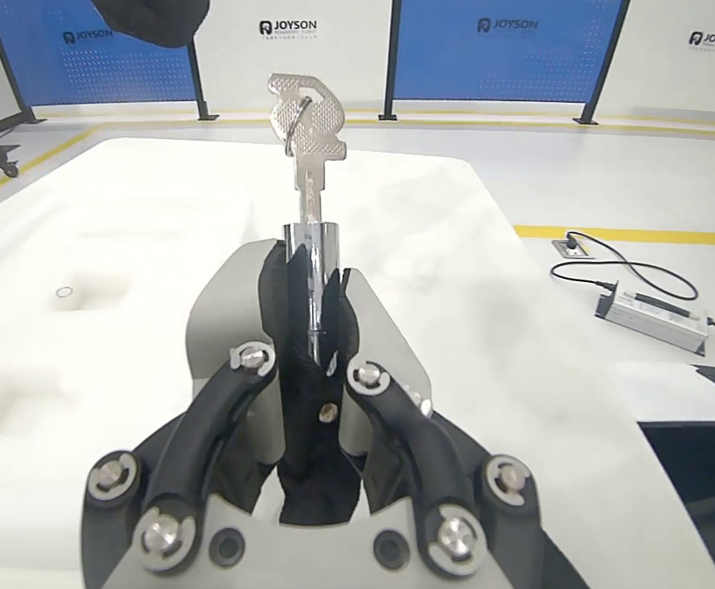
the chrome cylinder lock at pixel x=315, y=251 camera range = 12 cm
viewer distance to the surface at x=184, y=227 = 32 cm
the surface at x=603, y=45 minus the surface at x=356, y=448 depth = 246 cm
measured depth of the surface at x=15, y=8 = 232 cm
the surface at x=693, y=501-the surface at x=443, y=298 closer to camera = the surface at x=443, y=298
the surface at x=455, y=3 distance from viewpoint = 244 cm
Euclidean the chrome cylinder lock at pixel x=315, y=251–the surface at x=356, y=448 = 6 cm
